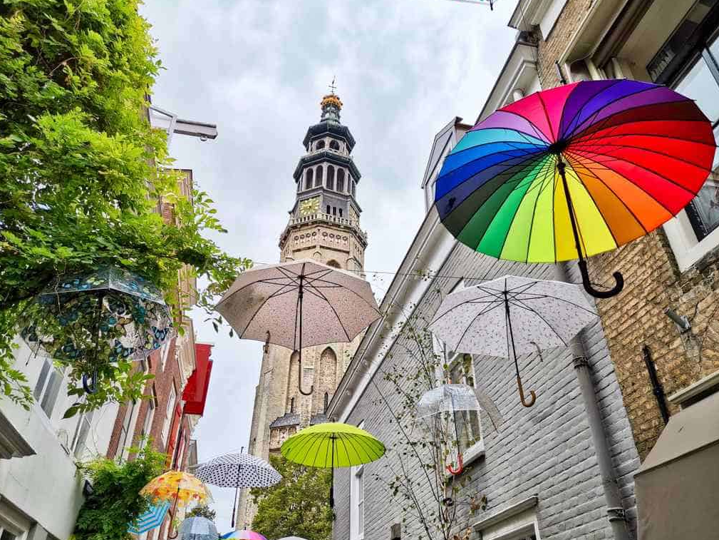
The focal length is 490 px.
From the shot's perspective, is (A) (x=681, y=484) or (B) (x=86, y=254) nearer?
(A) (x=681, y=484)

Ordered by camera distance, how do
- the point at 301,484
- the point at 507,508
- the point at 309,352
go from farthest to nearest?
the point at 309,352
the point at 301,484
the point at 507,508

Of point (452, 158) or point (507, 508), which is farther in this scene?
point (507, 508)

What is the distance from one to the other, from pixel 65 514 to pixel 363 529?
19.5ft

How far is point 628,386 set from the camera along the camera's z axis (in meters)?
4.19

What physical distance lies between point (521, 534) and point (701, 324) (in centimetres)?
322

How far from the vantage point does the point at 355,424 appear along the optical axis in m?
13.2

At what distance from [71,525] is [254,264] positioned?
6.83m

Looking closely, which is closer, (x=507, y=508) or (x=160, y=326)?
(x=160, y=326)

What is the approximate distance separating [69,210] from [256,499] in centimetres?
1996

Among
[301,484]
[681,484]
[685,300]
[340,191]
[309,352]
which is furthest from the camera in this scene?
[340,191]

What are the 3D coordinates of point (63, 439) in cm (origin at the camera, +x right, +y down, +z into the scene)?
(-461, 264, 767)

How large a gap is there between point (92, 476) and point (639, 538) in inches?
347

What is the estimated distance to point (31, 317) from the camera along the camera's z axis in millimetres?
3138

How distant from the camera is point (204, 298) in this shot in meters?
4.18

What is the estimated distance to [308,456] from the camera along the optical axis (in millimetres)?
7711

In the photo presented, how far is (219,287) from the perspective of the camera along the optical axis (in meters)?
3.92

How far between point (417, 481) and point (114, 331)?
20.8ft

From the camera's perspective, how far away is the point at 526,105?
9.44 feet

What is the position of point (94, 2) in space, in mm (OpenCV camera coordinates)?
(-2101, -2118, 3896)

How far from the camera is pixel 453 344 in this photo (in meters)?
4.90

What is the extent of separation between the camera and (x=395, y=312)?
10.7 m

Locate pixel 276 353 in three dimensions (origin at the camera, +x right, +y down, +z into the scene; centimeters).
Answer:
(-675, 682, 4018)
